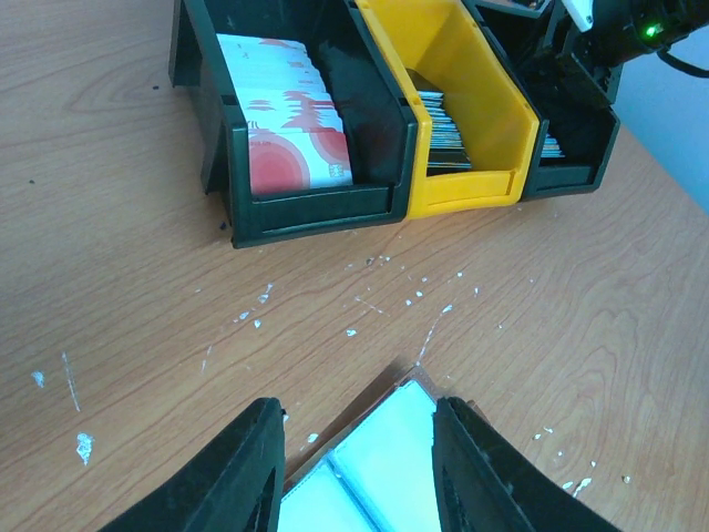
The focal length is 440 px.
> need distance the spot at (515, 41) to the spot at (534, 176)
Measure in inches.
roughly 5.7 inches
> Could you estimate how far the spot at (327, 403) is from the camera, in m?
roughly 0.249 metres
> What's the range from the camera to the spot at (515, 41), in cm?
roughly 39.0 centimetres
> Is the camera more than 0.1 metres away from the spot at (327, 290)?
yes
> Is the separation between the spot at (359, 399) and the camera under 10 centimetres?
no
